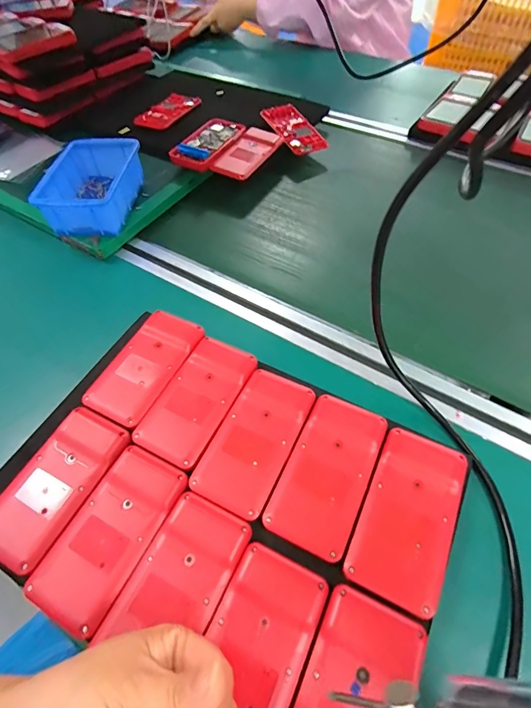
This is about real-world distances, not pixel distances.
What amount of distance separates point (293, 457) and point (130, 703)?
175 millimetres

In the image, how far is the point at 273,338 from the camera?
42.6cm

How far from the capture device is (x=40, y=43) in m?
0.603

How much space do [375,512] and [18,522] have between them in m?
0.268

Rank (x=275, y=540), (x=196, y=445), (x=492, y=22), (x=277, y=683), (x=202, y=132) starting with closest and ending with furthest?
(x=277, y=683), (x=275, y=540), (x=196, y=445), (x=202, y=132), (x=492, y=22)

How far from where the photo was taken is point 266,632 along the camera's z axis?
0.807ft

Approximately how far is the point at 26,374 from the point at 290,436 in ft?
2.193

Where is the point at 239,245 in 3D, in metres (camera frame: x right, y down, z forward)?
(-0.034, -0.142, 0.504)

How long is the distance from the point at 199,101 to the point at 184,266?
0.389 metres

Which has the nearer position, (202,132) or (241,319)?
(241,319)

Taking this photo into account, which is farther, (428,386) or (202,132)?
(202,132)

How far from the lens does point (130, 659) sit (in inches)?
7.58

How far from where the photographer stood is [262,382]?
1.142 feet

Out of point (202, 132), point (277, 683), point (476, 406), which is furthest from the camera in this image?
point (202, 132)

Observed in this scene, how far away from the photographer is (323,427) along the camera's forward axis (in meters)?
0.322

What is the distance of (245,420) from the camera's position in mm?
330

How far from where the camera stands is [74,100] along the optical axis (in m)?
0.667

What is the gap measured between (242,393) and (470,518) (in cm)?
20.5

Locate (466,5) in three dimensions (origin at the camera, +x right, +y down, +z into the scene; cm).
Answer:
(63.8, -110.6, 122.3)

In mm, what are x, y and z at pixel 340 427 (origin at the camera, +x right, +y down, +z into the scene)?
(62, 61, 321)

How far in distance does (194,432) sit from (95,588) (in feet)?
0.413

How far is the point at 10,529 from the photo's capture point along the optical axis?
0.289 metres

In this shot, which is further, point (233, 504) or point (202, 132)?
point (202, 132)
